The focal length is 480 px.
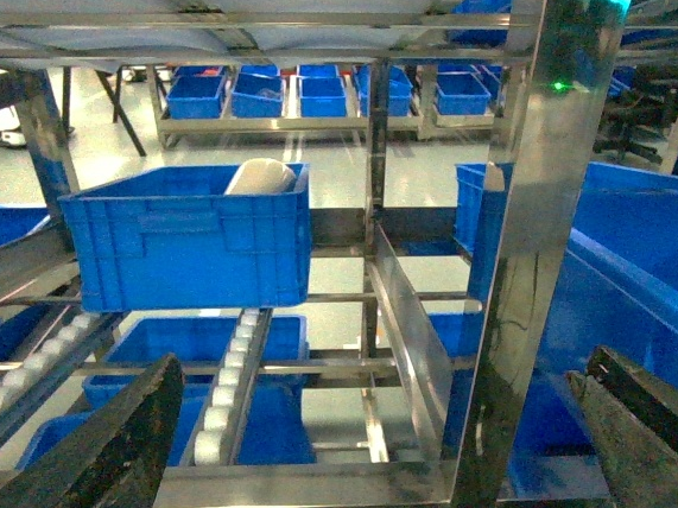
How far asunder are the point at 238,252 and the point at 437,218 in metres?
0.520

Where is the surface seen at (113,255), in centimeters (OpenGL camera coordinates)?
(-29.4, -0.3, -63.2)

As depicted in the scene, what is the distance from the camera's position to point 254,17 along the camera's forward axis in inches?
17.60

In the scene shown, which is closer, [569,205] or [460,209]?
[569,205]

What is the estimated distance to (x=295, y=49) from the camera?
688 millimetres

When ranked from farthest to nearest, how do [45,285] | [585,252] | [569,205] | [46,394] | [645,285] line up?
[45,285] > [46,394] > [585,252] > [645,285] > [569,205]

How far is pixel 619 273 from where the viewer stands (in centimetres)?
35.2

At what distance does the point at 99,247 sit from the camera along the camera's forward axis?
0.628m

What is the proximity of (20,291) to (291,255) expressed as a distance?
1.730ft

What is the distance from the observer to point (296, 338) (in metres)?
1.146

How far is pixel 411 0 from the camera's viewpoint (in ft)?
1.302

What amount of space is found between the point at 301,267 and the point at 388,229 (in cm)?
40.0

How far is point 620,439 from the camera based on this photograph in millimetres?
88

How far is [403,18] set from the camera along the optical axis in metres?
0.452

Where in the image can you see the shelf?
(523, 253)

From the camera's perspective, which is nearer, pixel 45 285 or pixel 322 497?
pixel 322 497

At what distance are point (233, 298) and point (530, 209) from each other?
0.488 meters

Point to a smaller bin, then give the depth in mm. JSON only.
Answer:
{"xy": [191, 246], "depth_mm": 631}

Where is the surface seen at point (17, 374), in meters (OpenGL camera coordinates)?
(-0.345, -0.130, -0.517)
